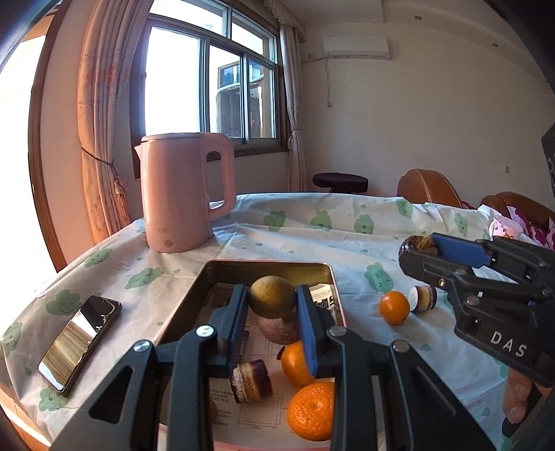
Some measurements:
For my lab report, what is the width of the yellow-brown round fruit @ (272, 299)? 2.5 cm
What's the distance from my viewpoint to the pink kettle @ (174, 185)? 32.8 cm
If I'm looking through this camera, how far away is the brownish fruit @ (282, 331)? 16.8 cm
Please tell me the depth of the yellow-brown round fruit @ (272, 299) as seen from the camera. 10.8 cm
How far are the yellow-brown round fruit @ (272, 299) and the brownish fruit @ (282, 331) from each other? 7.6 cm
